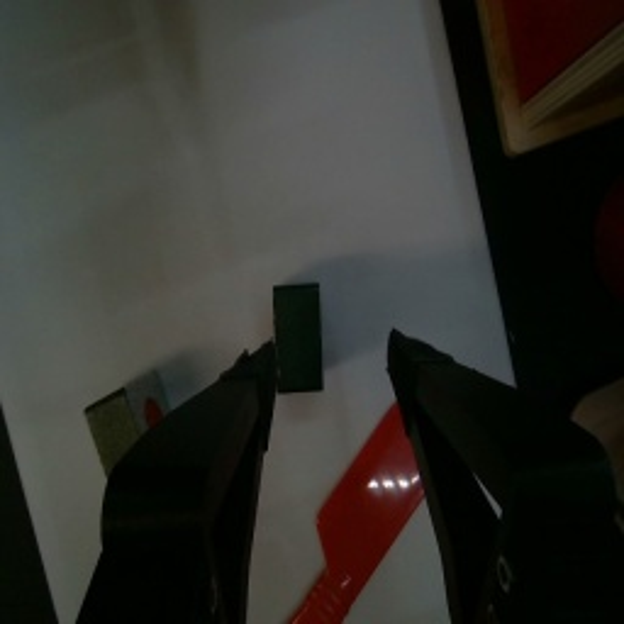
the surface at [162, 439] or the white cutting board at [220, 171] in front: The surface at [162, 439]
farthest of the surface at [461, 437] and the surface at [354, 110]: The surface at [354, 110]
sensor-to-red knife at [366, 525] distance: 21.1 centimeters
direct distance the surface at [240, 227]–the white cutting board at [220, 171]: 2.4 centimeters
